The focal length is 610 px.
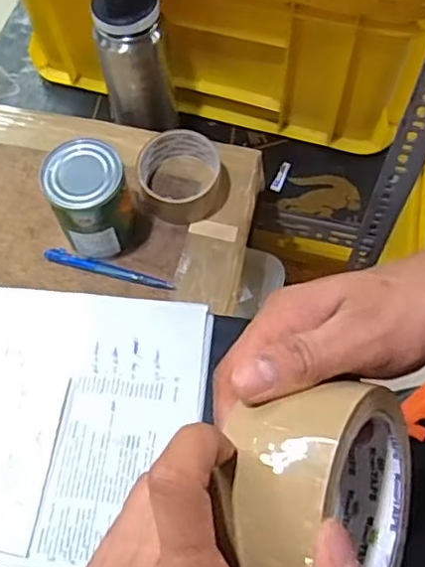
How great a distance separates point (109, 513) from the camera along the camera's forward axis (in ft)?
1.69

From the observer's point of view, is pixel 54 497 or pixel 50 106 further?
pixel 50 106

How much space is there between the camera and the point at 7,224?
24.60 inches

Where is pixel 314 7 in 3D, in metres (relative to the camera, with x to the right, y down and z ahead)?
(0.101, -0.275, 0.578)

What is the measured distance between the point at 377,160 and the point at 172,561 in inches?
25.48

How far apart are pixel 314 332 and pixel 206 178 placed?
1.296ft

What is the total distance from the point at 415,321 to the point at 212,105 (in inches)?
23.16

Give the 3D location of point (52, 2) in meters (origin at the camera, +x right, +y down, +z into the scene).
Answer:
(-0.198, -0.346, 0.700)

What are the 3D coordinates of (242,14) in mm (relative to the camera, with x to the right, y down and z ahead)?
(32, -289, 621)

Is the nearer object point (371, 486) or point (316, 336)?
point (316, 336)

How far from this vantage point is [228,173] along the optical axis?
2.101 feet

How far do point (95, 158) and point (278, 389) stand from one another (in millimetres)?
320

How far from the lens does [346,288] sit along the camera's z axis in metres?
0.28

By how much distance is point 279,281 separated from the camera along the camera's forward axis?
0.72m

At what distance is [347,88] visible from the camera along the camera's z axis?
27.53 inches

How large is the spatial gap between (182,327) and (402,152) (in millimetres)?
272

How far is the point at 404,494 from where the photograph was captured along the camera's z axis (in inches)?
12.03

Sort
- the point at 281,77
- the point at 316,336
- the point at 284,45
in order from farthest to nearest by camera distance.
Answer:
the point at 281,77 > the point at 284,45 > the point at 316,336

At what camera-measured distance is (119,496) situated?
520 millimetres

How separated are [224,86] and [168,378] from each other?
396 millimetres

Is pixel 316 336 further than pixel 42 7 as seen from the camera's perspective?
No

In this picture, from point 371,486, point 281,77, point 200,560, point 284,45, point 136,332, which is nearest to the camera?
point 200,560

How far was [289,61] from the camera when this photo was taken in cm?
67.7
